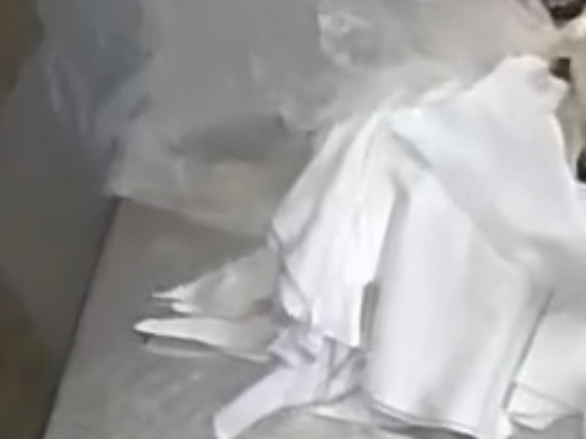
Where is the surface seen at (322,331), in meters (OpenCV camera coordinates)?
(0.011, 0.043, 0.560)

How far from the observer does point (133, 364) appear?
0.597m

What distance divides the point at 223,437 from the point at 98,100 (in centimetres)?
19.0

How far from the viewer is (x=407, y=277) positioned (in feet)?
1.855

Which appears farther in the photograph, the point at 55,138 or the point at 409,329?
the point at 55,138

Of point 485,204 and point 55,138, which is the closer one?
point 485,204

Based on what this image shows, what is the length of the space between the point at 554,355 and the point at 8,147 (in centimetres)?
36.5

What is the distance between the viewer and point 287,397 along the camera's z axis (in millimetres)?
573

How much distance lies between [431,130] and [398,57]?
0.117 ft

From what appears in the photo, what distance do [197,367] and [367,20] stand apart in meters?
0.156

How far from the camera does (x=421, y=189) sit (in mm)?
566

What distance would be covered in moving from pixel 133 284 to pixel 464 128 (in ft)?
0.517

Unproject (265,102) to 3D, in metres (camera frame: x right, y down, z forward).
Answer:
(-0.011, -0.048, 0.594)

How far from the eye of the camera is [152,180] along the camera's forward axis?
63.7cm

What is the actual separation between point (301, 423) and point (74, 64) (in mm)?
230

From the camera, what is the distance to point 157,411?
0.584 meters

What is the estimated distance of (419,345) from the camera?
555 millimetres

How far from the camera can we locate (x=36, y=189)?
0.802m

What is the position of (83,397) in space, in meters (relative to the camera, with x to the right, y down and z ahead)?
(-0.086, 0.073, 0.598)

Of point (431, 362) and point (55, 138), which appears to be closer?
point (431, 362)

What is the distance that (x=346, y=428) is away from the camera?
56.8 centimetres
